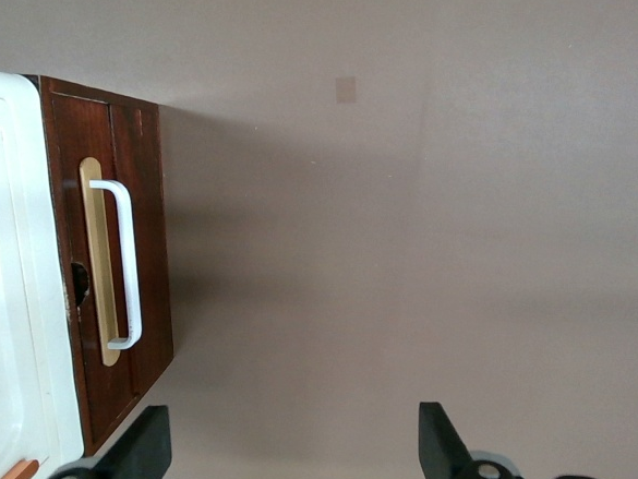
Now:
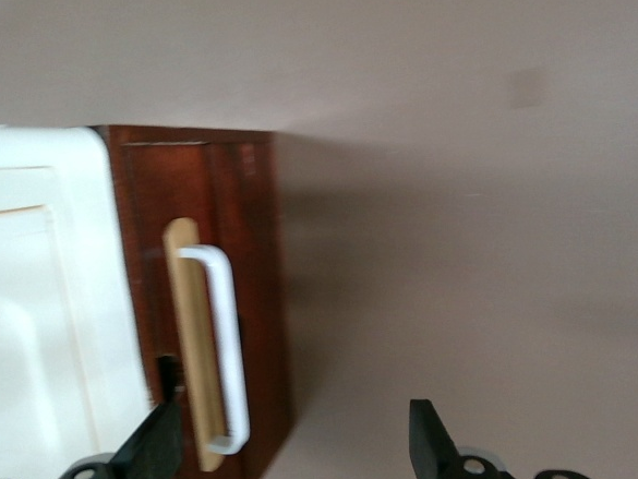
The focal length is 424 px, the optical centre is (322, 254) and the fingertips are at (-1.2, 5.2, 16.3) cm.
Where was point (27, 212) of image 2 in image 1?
out of view
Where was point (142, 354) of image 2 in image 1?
[61, 255]
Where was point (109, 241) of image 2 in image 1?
[40, 164]
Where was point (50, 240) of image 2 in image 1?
[2, 153]
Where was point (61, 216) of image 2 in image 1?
[10, 137]
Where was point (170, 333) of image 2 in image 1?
[81, 246]
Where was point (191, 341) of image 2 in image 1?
[95, 256]
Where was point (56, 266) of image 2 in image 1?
[5, 174]
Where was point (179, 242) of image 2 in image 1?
[89, 176]
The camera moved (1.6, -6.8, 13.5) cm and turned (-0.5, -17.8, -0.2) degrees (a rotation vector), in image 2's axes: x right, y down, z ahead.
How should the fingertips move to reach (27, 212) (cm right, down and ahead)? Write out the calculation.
In image 1: out of view, so can't triangulate
Depth ≈ 20.7 cm
Right of the camera = (x - centre x) · depth / focal length = (27 - 322) · 20.7 / 424 = -14.4 cm
Down from the camera = (y - centre y) · depth / focal length = (212 - 254) · 20.7 / 424 = -2.1 cm
From the fingertips = (right, down, depth) - fingertips = (-14.4, -2.1, 20.7) - (-1.2, 5.2, 16.3) = (-13.2, -7.3, 4.4) cm
Is that point where the fingertips would close? no
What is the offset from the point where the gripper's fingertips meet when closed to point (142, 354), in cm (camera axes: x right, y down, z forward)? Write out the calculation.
In image 1: (61, 255)
Lens distortion: small
Corrected for the turn = (61, 255) rotated by (0.5, 17.8, 0.2) degrees = (218, 251)
Disparity in y = 251 - 354 = -103 px
Pixels from centre = 251 - 254 = -3 px
Depth = (focal length · move down - pixels from centre · move ahead) / disparity = (424 · (-6.8) - (-3) · 13.5) / (-103) = (-2883.2 - (-40.5)) / (-103) = -2842.7 / (-103) = 27.6 cm
Right of the camera = (x - centre x) · depth / focal length = (142 - 322) · 27.6 / 424 = -11.7 cm
Down from the camera = (y - centre y) · depth / focal length = (354 - 254) · 27.6 / 424 = 6.5 cm
From the fingertips = (right, down, depth) - fingertips = (-11.7, 6.5, 27.6) - (-1.2, 5.2, 16.3) = (-10.5, 1.3, 11.3) cm
Is that point where the fingertips would close? no
